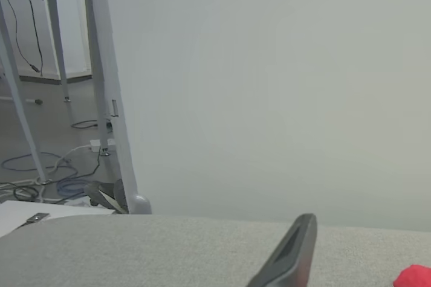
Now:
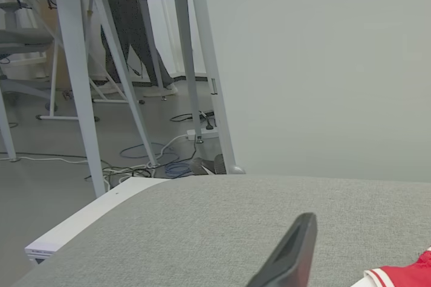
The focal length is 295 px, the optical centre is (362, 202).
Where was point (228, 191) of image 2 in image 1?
[114, 240]
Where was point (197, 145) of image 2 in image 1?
[102, 159]
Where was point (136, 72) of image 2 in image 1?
[33, 67]
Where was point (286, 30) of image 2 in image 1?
[200, 57]
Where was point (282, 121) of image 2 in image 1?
[194, 150]
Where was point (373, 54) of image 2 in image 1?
[295, 92]
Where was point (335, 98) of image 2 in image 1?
[254, 131]
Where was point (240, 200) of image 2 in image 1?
[126, 254]
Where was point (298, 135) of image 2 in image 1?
[212, 165]
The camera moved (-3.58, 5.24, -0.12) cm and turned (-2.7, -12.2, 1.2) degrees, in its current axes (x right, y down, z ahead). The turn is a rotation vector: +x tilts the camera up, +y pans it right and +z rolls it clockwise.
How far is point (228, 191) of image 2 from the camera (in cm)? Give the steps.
In image 1: (114, 240)
Lens distortion: too large to triangulate
Depth: about 42.6 cm
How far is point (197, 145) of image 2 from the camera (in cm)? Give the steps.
In image 1: (102, 159)
Lens distortion: too large to triangulate
Depth: about 152.2 cm
